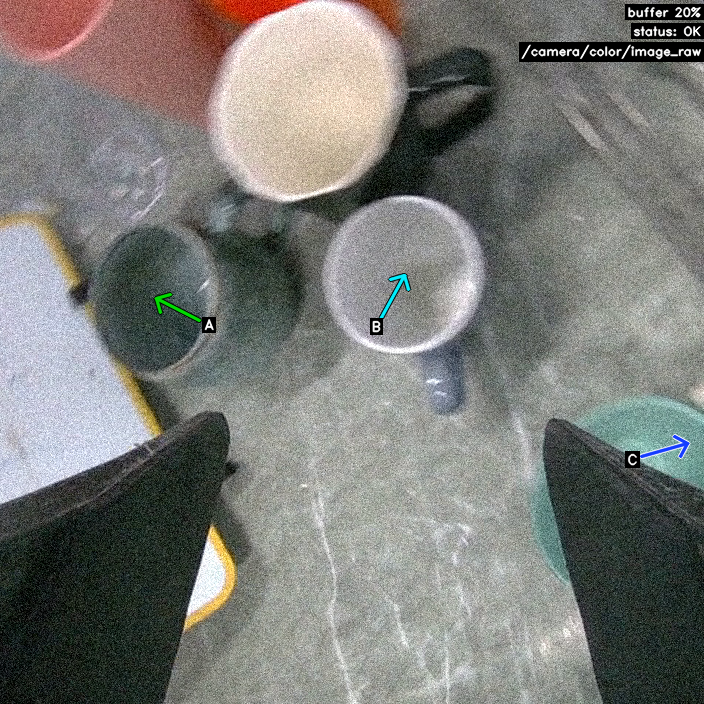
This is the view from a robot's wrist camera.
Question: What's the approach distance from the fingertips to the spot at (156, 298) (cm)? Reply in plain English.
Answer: 16.4 centimeters in the pointing direction.

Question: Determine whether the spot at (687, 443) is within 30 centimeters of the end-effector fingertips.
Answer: yes

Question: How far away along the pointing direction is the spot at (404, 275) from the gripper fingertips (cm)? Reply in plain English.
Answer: Roughly 16.8 centimeters ahead of the tips.

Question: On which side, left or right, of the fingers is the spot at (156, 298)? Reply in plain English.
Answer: Left, as far as I can tell.

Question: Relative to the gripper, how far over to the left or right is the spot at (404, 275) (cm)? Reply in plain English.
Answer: Roughly 0.5 centimeters right.

